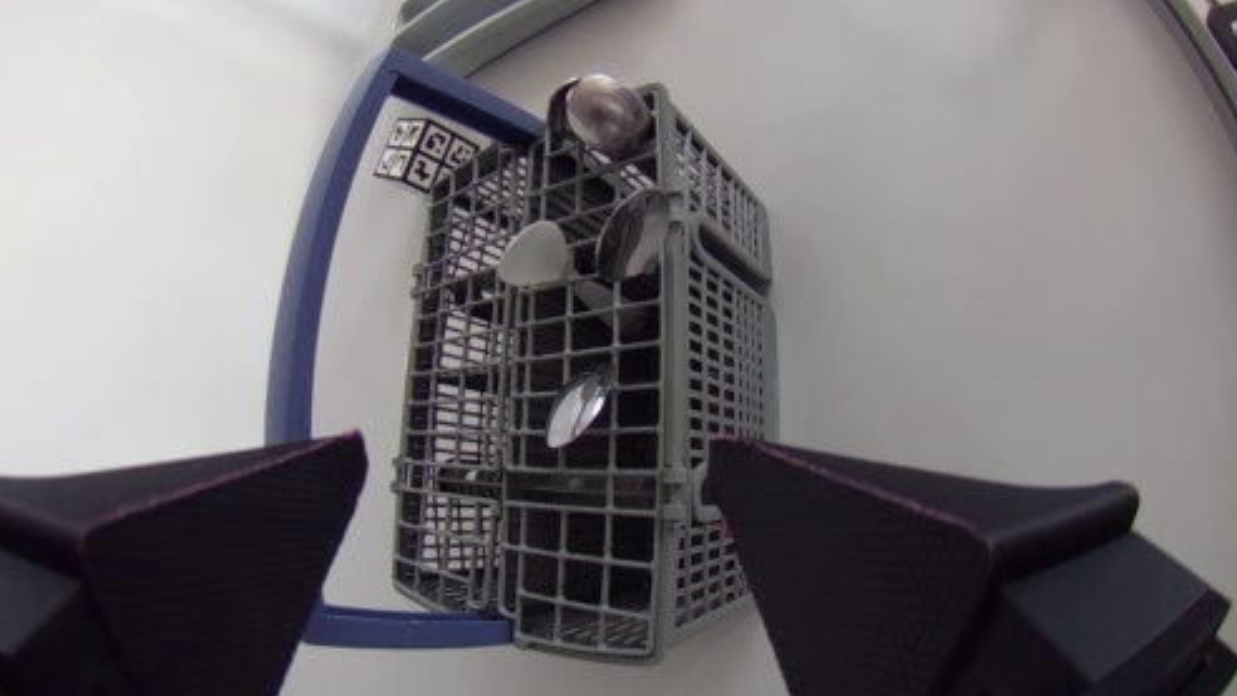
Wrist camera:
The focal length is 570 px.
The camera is 280 millimetres above the work surface.
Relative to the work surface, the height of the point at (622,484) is 119 millimetres.
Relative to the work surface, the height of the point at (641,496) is 118 millimetres.
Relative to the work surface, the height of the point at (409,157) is 60 millimetres.
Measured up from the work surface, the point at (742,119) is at 0 millimetres.
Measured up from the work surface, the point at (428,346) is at 120 millimetres.
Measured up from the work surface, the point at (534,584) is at 121 millimetres.
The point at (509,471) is 122 millimetres above the work surface.
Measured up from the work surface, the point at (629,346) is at 121 millimetres.
